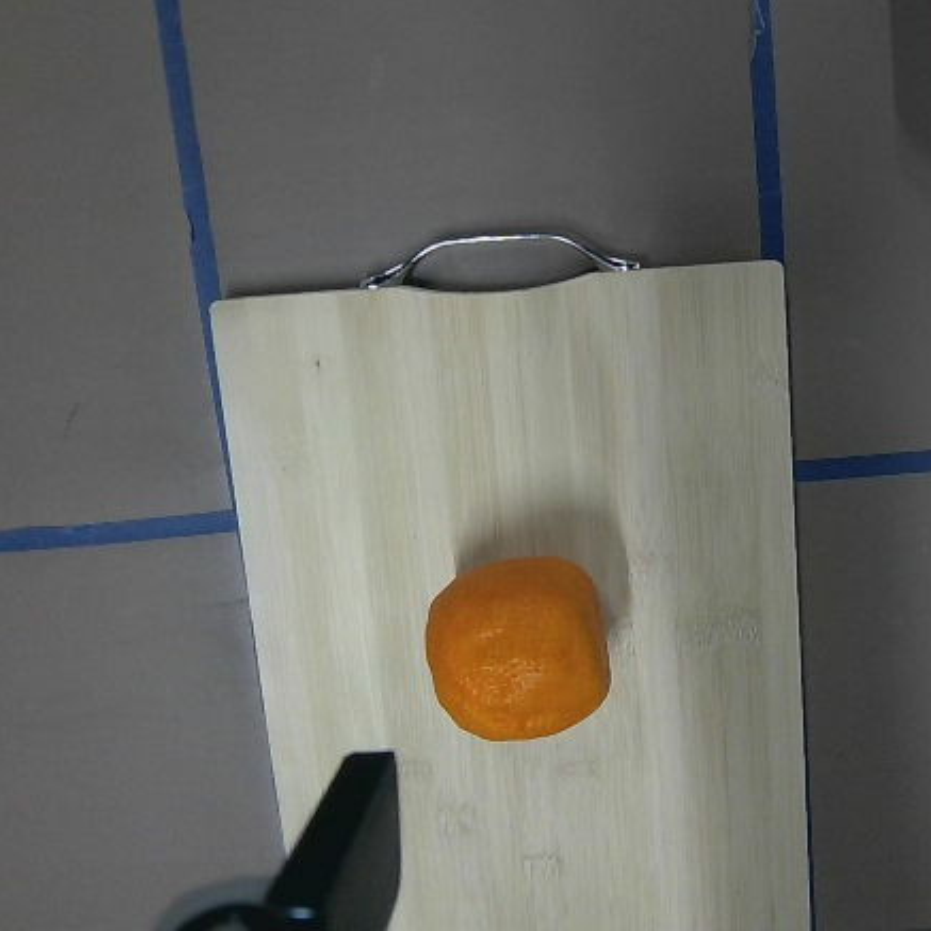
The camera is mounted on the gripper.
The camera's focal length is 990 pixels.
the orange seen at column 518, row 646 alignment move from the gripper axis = left: 0.050m, then down: 0.049m
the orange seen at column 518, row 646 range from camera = 0.370m
